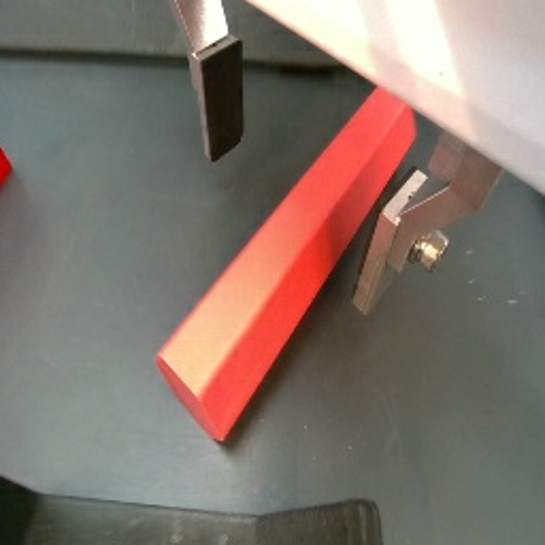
The camera sees the point at [292, 177] at a depth of 183 millimetres.
The camera sees the point at [137, 226] at a depth of 167 millimetres.
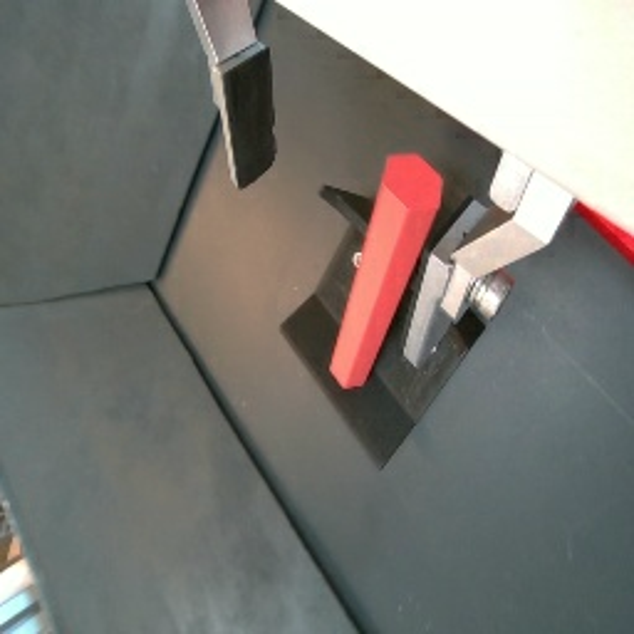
The camera sees the point at [320, 531] at a depth of 368 millimetres.
The camera sees the point at [243, 484] at a depth of 386 millimetres.
